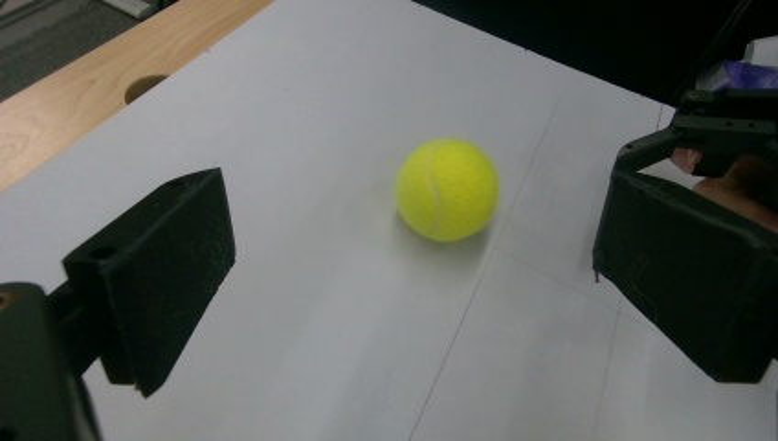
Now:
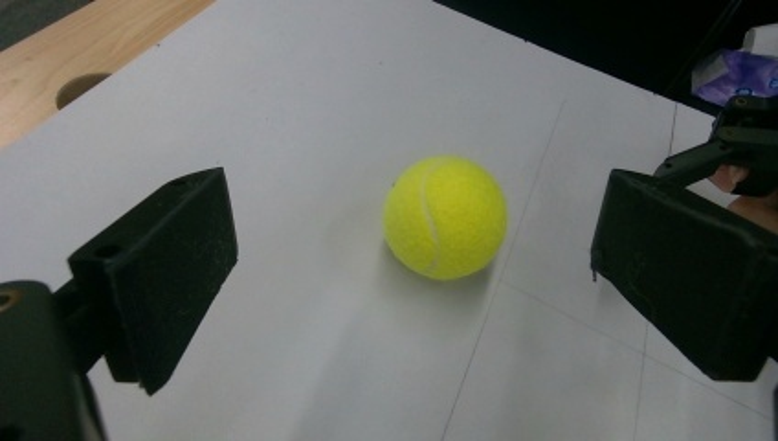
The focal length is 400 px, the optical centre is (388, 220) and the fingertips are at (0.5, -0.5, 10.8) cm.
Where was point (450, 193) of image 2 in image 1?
[450, 166]
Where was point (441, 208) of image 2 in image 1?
[443, 177]
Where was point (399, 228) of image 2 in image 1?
[408, 195]
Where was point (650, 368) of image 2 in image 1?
[623, 323]
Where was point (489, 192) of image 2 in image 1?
[482, 165]
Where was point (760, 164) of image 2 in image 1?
[711, 147]
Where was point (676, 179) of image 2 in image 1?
[642, 157]
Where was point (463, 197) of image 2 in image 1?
[460, 169]
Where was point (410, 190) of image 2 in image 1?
[417, 163]
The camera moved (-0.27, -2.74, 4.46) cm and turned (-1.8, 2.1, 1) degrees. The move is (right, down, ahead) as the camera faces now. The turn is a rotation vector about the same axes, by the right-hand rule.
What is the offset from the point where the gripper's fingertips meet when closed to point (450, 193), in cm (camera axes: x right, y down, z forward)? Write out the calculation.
Match in image 1: (450, 166)
Lens distortion: small
Corrected for the turn = (450, 166) rotated by (1.8, -2.1, -1) degrees = (434, 152)
Parallax in y = 152 − 193 = -41 px
Pixels from centre = 152 − 220 = -68 px
Depth = (focal length × move down − pixels from centre × move ahead) ÷ parallax = (400 × (-2.74) − (-68) × 4.46) ÷ (-41) = (-1096 − (-303.28)) ÷ (-41) = -792.72 ÷ (-41) = 19.3 cm
Right of the camera = (x − centre x) × depth ÷ focal length = (450 − 388) × 19.3 ÷ 400 = 3.0 cm
Down from the camera = (y − centre y) × depth ÷ focal length = (193 − 220) × 19.3 ÷ 400 = -1.3 cm
Offset = (right, down, depth) − fingertips = (3.0, -1.3, 19.3) − (0.5, -0.5, 10.8) = (2.5, -0.8, 8.5) cm
If I closed now, would that point be between the fingertips? no
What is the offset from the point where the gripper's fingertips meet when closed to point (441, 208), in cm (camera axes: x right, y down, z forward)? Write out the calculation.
Match in image 1: (443, 177)
Lens distortion: small
Corrected for the turn = (443, 177) rotated by (1.8, -2.1, -1) degrees = (427, 164)
Parallax in y = 164 − 208 = -44 px
Pixels from centre = 164 − 220 = -56 px
Depth = (focal length × move down − pixels from centre × move ahead) ÷ parallax = (400 × (-2.74) − (-56) × 4.46) ÷ (-44) = (-1096 − (-249.76)) ÷ (-44) = -846.24 ÷ (-44) = 19.2 cm
Right of the camera = (x − centre x) × depth ÷ focal length = (441 − 388) × 19.2 ÷ 400 = 2.5 cm
Down from the camera = (y − centre y) × depth ÷ focal length = (208 − 220) × 19.2 ÷ 400 = -0.6 cm
Offset = (right, down, depth) − fingertips = (2.5, -0.6, 19.2) − (0.5, -0.5, 10.8) = (2.0, -0.1, 8.4) cm
If I closed now, would that point be between the fingertips? no
